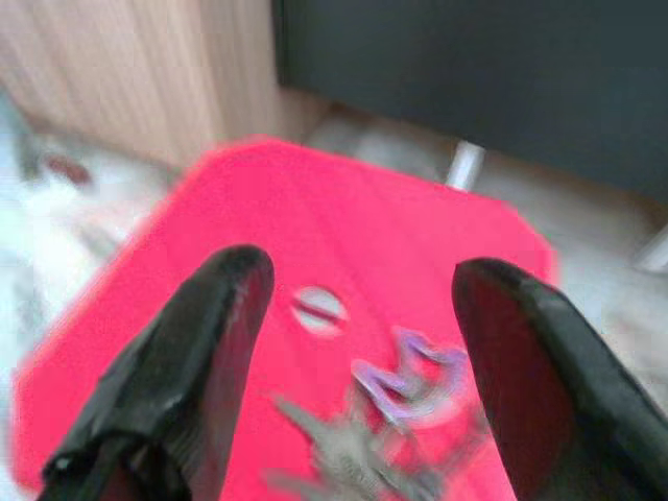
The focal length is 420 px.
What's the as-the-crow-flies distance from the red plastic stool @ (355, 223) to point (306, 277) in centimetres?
5.8
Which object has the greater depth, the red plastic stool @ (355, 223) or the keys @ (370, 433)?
red plastic stool
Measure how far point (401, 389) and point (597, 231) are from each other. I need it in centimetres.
87.2
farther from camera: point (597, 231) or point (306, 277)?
point (597, 231)
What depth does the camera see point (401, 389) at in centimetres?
23.4
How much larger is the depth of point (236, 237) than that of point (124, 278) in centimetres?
4.0
